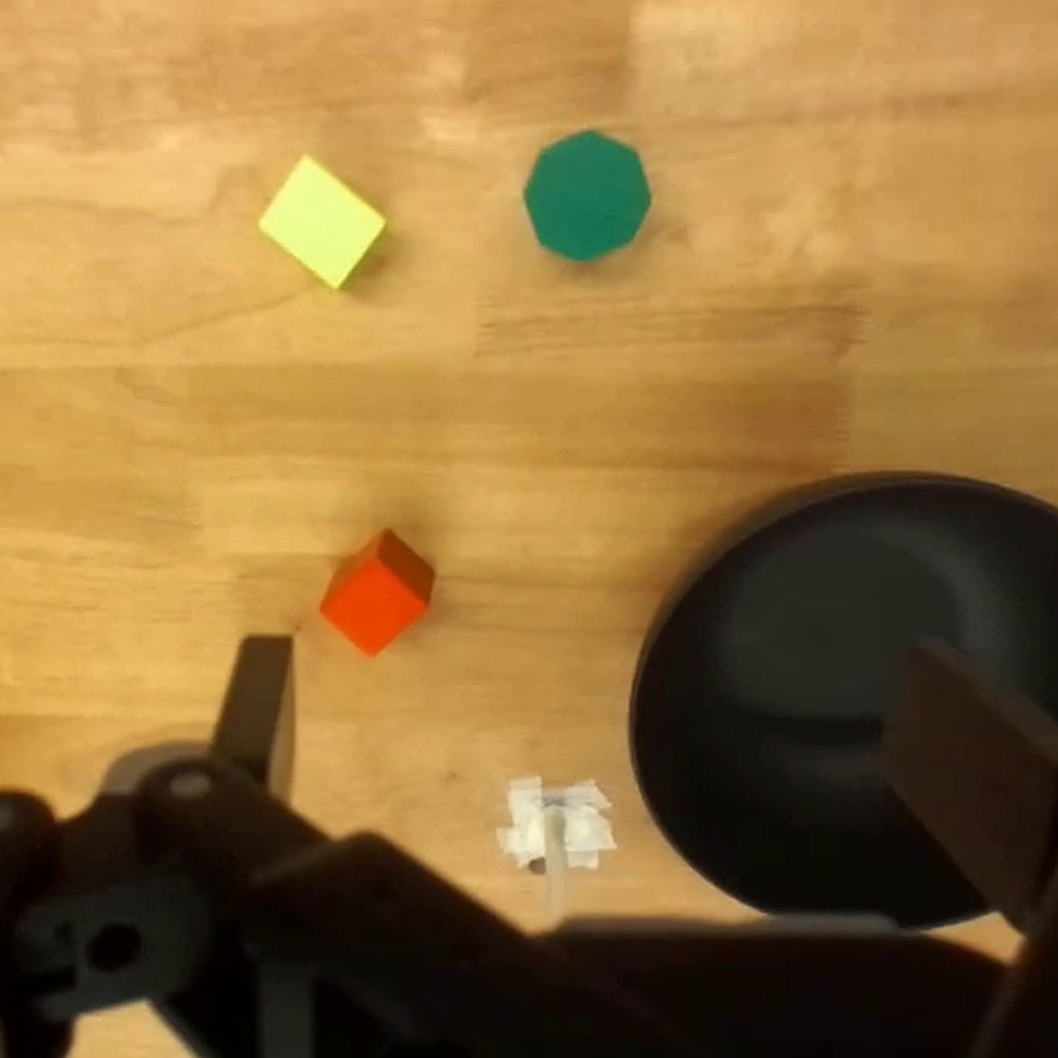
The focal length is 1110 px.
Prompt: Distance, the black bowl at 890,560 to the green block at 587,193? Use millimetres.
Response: 181 millimetres

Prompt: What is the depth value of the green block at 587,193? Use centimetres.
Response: Approximately 34.9 centimetres.

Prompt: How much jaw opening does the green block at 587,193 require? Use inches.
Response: Maybe 1.4 inches.

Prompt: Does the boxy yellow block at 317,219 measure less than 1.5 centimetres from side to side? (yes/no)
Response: no

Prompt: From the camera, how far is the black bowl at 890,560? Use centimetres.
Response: About 41.3 centimetres from the camera.

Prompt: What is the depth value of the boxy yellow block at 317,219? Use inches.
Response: Approximately 14.6 inches.

